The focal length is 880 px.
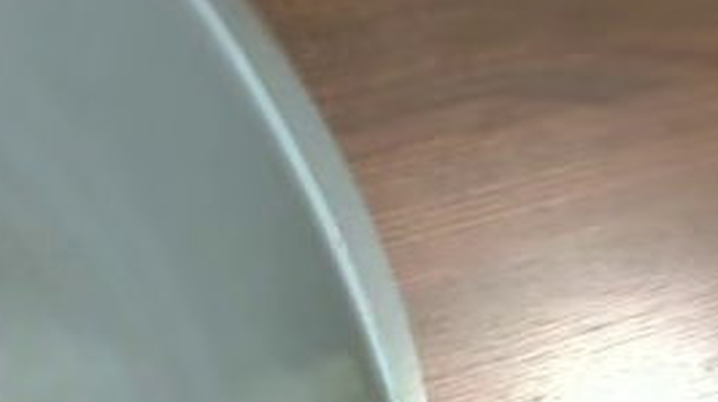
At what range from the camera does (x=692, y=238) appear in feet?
0.959

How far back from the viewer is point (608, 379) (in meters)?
0.293

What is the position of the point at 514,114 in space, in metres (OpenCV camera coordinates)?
(0.049, -0.027, 0.272)

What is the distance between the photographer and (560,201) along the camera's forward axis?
28.0 centimetres

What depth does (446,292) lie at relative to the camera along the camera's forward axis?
27.6cm

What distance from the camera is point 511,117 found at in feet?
0.894

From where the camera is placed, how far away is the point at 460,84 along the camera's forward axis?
0.876 feet

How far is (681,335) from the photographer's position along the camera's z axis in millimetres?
297

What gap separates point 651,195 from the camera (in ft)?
0.941

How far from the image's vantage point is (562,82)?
0.274 m
